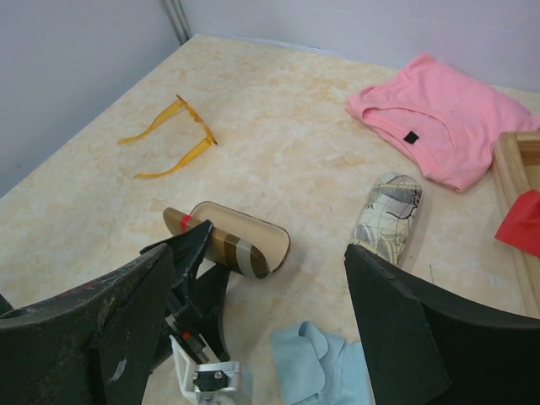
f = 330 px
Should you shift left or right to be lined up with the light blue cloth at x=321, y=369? Right.
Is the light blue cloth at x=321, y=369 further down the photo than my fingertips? Yes.
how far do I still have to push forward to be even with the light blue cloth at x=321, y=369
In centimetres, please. About 0.8 centimeters.
